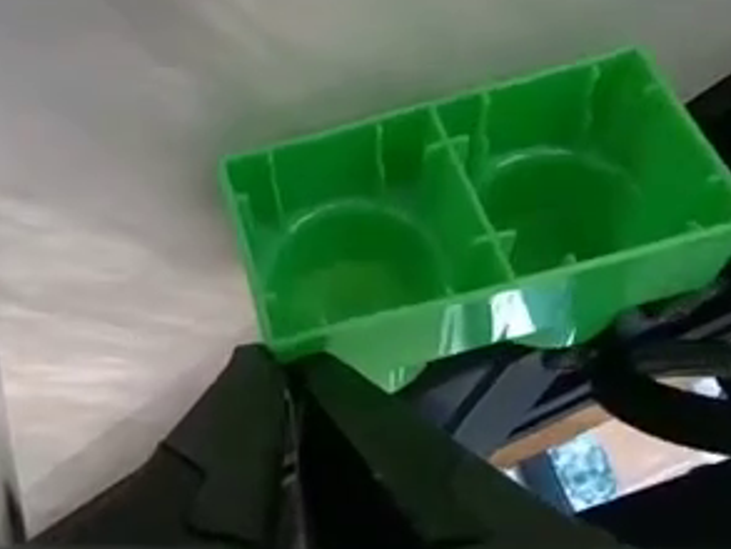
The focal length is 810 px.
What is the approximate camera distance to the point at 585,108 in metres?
0.114

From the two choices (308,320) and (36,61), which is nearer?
(36,61)

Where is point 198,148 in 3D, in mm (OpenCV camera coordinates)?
(-22, -16, 103)

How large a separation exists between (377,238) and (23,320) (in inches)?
2.27

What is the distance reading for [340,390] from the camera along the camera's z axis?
0.087 m

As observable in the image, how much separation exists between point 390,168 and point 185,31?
0.037 m

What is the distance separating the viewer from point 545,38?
10.9cm

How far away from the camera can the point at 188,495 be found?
0.061 meters

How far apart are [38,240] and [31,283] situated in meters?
0.011

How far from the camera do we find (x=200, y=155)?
0.104 metres

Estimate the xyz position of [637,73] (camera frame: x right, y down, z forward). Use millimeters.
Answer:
(34, -26, 110)

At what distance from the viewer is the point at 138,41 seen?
0.274 ft

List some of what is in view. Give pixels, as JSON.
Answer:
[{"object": "green block", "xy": [492, 223]}]

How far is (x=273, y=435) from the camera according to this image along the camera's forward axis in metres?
0.074

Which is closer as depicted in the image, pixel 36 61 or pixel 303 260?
pixel 36 61

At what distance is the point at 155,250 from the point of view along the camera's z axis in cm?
11.9

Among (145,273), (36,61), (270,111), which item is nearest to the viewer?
(36,61)
